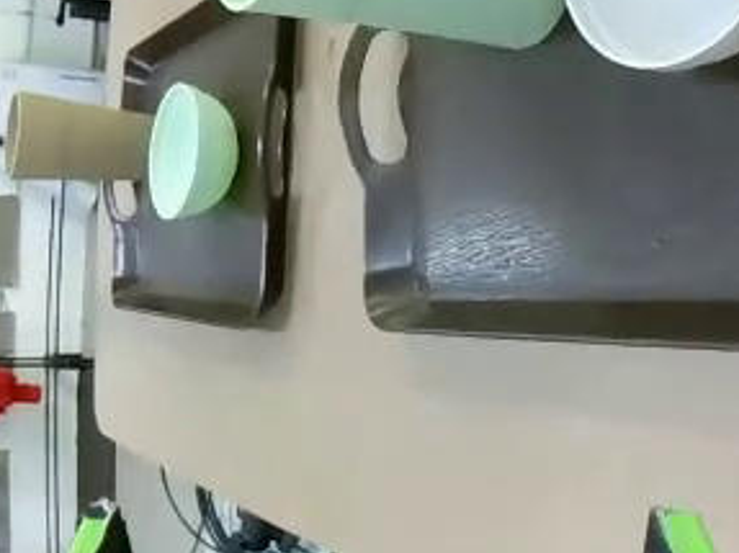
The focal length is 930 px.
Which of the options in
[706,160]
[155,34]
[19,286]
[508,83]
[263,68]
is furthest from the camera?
[19,286]

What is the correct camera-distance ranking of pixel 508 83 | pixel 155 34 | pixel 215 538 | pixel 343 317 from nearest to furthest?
pixel 508 83 < pixel 343 317 < pixel 155 34 < pixel 215 538

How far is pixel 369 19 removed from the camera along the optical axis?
1.347 ft

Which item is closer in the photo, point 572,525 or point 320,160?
point 572,525

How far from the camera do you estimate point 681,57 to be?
0.323 m

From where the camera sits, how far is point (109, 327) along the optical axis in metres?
1.104

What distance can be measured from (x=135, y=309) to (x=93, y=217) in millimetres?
3414

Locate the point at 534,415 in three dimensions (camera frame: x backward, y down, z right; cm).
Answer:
(-47.1, 7.1, 8.4)

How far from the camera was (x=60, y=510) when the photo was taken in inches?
162.55

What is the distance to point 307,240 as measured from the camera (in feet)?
2.228

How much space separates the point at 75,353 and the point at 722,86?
409.6cm

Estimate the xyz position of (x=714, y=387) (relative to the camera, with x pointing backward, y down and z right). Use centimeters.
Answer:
(-37.6, 4.7, 14.5)

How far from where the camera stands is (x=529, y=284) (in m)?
0.468

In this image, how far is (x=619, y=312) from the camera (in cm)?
40.6

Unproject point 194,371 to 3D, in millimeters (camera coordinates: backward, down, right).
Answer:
(-859, 89, -163)

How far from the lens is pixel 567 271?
0.444 meters

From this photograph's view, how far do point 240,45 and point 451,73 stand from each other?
318 millimetres

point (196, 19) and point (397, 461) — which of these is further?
point (196, 19)

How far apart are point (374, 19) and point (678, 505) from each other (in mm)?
255

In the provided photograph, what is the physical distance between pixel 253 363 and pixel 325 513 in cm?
15.6

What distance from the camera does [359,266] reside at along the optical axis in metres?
0.616

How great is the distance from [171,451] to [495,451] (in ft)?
1.644
